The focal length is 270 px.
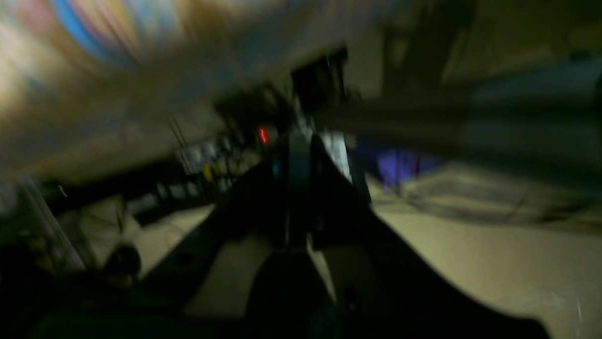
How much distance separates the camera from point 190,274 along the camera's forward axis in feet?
0.188

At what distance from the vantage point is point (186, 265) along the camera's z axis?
0.196 ft

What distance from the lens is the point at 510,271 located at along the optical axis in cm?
80.4

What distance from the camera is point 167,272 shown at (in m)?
0.058

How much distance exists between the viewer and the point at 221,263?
6.4 centimetres

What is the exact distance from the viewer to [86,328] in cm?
3.9

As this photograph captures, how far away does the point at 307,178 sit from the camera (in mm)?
95

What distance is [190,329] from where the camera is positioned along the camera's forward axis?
3.9 cm
